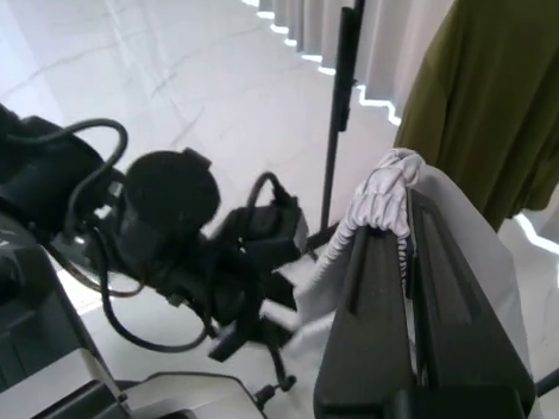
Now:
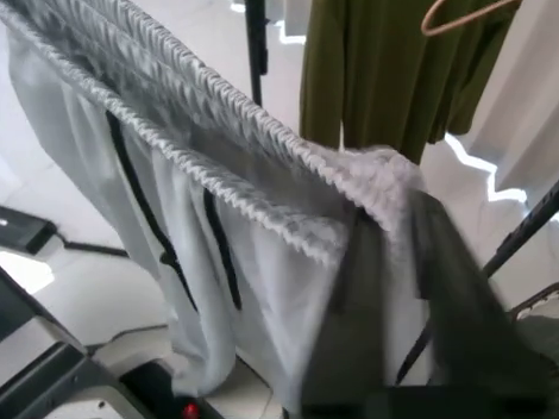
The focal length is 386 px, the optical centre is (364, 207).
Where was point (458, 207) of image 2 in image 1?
[525, 290]
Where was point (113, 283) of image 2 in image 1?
[161, 318]
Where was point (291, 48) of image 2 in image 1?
[369, 110]
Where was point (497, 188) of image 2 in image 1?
out of view
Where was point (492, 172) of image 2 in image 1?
out of view
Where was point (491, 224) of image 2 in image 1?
out of view
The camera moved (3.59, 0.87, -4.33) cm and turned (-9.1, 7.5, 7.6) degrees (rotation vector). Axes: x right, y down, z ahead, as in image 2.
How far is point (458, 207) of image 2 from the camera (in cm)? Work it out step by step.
In image 1: (525, 290)
Lens distortion: small
Without the rotation = (525, 290) rotated by (9.1, -7.5, -7.6) degrees = (471, 208)
Parallax in x = 471 - 458 = 13 px
Pixels from centre = 471 - 364 = 107 px
Depth = (focal length × move right - pixels from centre × move ahead) / parallax = (386 × 3.59 - 107 × (-4.33)) / 13 = (1385.74 - (-463.31)) / 13 = 1849.05 / 13 = 142.2 cm
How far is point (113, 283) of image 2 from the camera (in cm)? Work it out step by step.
In image 1: (161, 318)
Lens distortion: small
Without the rotation = (161, 318) rotated by (9.1, -7.5, -7.6) degrees = (115, 290)
Parallax in y = 290 - 283 = 7 px, too small to triangulate
Estimated depth ≈ 103.4 cm
